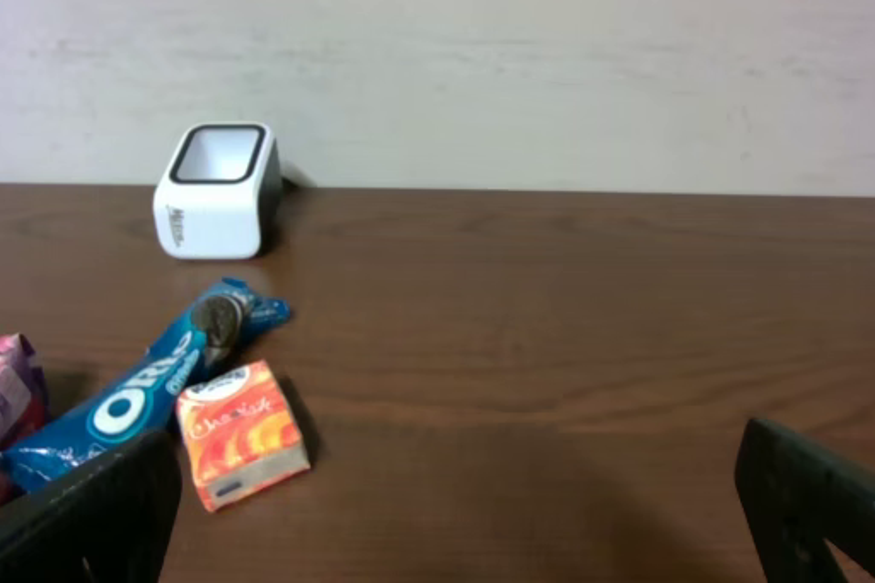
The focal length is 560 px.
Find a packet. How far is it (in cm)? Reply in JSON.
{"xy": [232, 312], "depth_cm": 35.8}
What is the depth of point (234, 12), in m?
0.53
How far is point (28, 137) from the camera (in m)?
0.60
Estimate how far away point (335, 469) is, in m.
0.29
